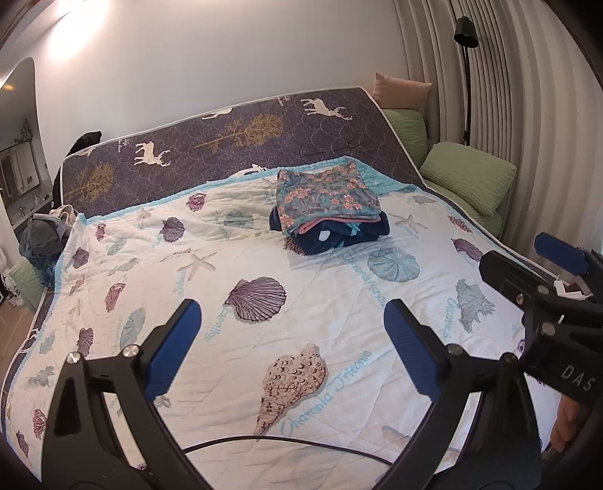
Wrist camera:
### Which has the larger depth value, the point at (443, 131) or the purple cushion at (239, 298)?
Purple cushion not found.

### Can you see a dark deer-print mattress? (Y/N)
Y.

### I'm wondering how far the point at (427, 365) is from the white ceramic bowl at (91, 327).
No white ceramic bowl in this image.

